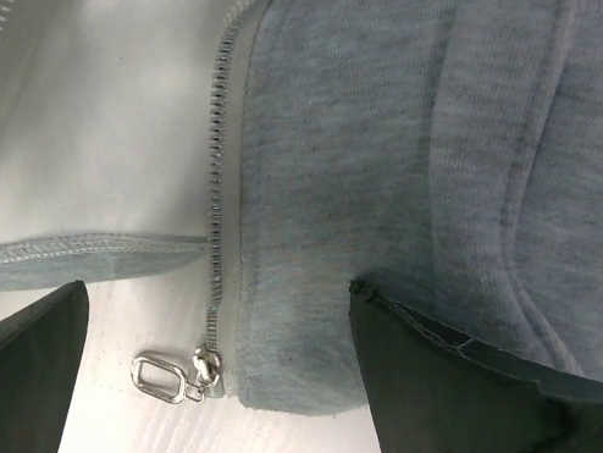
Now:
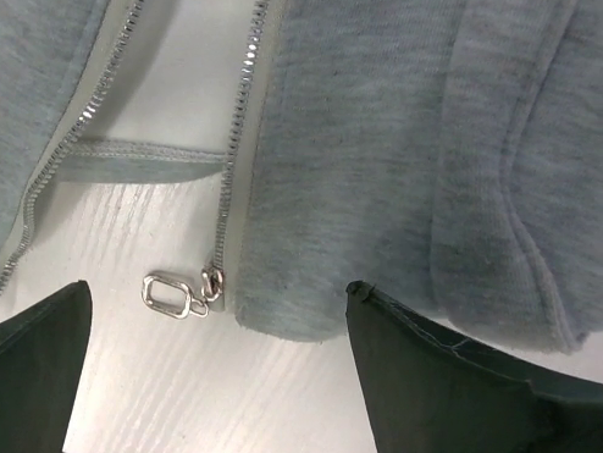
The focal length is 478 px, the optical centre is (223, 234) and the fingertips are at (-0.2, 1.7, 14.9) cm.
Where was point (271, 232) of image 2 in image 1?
[268, 309]
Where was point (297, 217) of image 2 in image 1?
[294, 292]
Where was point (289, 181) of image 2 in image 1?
[281, 261]
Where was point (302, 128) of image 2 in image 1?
[287, 209]
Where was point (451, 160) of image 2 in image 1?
[443, 237]
